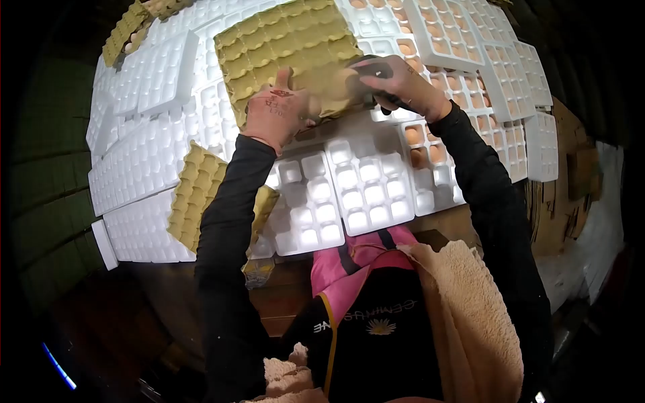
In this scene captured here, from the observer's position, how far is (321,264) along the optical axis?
54.9 cm

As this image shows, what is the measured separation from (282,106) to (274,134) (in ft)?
0.142

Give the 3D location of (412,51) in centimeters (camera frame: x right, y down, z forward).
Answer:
(24.9, -40.6, 43.5)

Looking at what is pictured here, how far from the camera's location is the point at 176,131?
47.9 cm

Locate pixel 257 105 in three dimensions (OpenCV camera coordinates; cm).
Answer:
(-9.3, -12.6, 25.8)

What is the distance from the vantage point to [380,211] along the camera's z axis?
0.563 meters

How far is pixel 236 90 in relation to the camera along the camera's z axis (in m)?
0.343

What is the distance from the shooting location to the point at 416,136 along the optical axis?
490 millimetres

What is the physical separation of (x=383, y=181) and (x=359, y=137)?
121mm

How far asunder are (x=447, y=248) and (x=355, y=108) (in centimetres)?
31.9

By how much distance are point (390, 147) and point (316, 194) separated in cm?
23.4

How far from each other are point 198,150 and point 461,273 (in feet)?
1.921

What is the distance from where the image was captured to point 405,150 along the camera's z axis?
0.467 metres

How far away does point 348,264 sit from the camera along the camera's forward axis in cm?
46.0

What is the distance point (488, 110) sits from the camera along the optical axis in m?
0.432

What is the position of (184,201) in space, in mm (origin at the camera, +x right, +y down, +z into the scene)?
(-384, 17, 477)

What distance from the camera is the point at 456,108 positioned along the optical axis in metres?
0.214

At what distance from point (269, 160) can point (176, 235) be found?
47.5 centimetres
